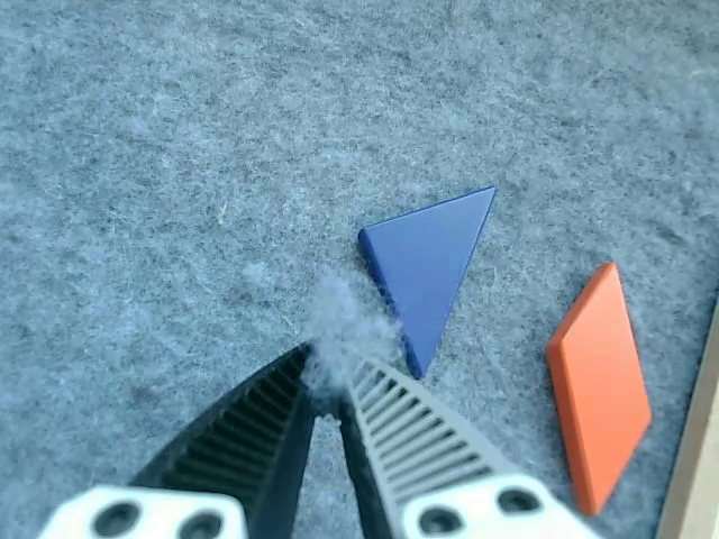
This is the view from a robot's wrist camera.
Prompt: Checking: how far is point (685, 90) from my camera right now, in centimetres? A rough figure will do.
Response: Point (685, 90) sits about 18cm away.

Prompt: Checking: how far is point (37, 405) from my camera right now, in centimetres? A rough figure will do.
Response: Point (37, 405) sits about 13cm away.

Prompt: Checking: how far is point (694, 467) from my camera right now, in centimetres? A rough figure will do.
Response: Point (694, 467) sits about 14cm away.

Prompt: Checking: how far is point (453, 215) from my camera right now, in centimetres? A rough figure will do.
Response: Point (453, 215) sits about 15cm away.

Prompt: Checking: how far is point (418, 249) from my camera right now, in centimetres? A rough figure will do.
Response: Point (418, 249) sits about 15cm away.

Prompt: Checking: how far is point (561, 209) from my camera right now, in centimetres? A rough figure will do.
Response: Point (561, 209) sits about 16cm away.

